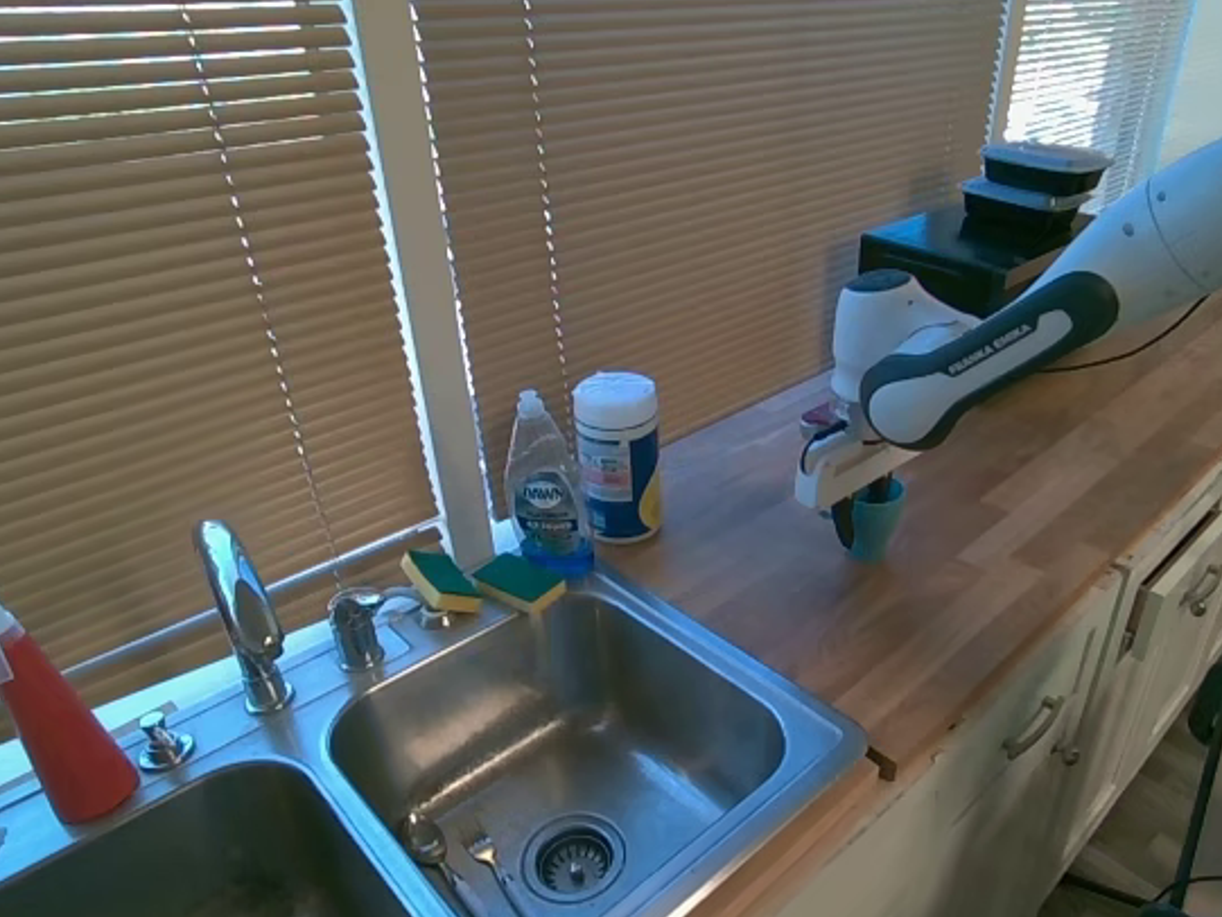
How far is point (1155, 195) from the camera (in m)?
0.722
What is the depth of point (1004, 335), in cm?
78.5
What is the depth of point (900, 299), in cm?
92.3
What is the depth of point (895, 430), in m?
0.871
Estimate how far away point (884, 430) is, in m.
0.880
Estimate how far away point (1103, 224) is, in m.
0.752
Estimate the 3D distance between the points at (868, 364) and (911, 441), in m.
0.125
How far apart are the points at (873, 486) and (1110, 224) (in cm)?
45.5
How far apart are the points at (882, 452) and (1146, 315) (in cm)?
36.1
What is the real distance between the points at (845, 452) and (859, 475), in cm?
5.0
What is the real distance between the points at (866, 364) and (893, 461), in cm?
17.0
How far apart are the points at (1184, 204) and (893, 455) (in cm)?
44.5
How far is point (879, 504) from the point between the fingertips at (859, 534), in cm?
4.7
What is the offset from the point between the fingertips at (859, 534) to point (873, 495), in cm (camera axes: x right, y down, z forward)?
1.4, -4.9, -1.3
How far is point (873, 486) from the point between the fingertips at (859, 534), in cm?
6.4
